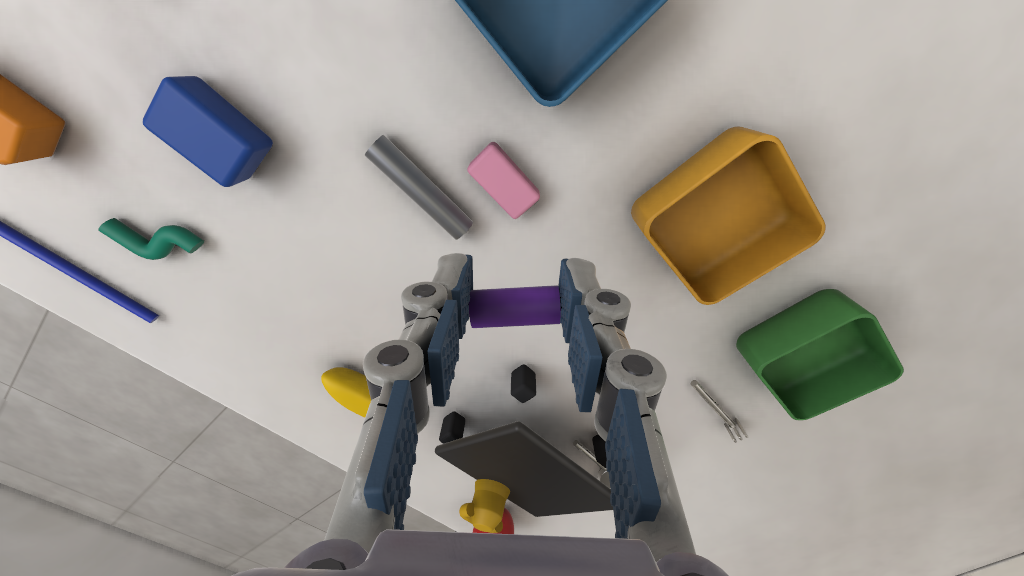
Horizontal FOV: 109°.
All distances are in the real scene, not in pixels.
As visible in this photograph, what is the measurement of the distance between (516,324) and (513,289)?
1.4 cm

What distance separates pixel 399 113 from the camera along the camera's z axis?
20.8 centimetres

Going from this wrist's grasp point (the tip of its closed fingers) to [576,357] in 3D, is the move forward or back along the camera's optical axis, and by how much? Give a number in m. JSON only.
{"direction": "back", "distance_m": 0.027}

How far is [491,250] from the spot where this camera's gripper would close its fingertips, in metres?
0.116

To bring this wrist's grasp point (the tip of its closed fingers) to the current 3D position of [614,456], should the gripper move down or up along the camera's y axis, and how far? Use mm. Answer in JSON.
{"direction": "down", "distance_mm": 34}

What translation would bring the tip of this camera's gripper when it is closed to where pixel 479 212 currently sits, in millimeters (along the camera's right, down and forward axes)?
(-22, -54, 97)

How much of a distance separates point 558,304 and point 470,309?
3.5 cm

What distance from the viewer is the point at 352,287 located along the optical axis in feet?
0.881

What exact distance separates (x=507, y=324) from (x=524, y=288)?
16mm

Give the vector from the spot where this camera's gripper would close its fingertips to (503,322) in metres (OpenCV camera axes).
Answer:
(-0.005, 0.008, 0.009)

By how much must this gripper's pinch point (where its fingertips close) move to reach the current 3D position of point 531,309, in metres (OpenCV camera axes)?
(0.006, 0.003, 0.006)

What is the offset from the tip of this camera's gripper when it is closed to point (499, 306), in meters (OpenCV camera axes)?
(-0.006, 0.001, 0.006)

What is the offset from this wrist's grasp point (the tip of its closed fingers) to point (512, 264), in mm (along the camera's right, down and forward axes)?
(-1, -22, 116)

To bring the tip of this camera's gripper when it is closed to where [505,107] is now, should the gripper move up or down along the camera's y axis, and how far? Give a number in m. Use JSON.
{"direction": "up", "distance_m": 0.106}

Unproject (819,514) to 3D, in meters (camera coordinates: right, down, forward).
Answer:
(0.334, 0.246, 0.402)

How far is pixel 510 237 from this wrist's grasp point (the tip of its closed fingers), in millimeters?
113

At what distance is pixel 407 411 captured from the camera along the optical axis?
0.083 metres

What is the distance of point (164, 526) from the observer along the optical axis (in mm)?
1887

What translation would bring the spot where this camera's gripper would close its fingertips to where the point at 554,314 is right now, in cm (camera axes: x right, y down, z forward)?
(1.5, 0.5, 0.6)

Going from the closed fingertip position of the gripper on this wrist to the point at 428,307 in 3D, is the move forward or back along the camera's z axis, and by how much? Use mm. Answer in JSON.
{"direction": "back", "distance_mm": 23}
